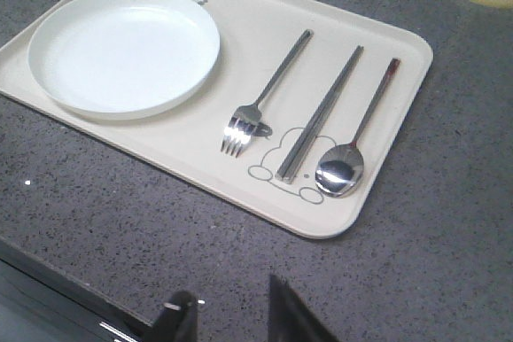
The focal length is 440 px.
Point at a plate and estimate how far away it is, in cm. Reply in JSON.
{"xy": [112, 59], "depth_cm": 44.0}
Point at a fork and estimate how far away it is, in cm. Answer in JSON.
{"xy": [244, 126], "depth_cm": 39.2}
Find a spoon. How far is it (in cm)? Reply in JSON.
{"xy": [340, 166], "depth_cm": 36.3}
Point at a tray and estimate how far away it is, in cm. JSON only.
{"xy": [179, 139], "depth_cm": 38.8}
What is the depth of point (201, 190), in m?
0.36
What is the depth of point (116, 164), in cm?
37.5
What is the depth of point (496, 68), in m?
0.44
